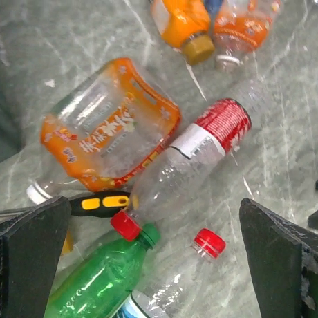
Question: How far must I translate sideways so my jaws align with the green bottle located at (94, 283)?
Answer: To line the gripper up with the green bottle located at (94, 283), it needs to move 2.5in to the left.

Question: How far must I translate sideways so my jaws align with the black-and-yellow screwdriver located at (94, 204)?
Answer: To line the gripper up with the black-and-yellow screwdriver located at (94, 204), it needs to move 2.9in to the left.

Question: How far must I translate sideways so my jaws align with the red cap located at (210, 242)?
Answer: To line the gripper up with the red cap located at (210, 242), it needs to move 2.0in to the right.

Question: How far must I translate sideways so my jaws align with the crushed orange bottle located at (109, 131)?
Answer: To line the gripper up with the crushed orange bottle located at (109, 131), it needs to move 2.3in to the left.

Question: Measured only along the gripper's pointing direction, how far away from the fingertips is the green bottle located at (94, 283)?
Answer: Ignoring sideways offset, the green bottle located at (94, 283) is ahead of the fingertips along the gripper's pointing direction by 0.6in.

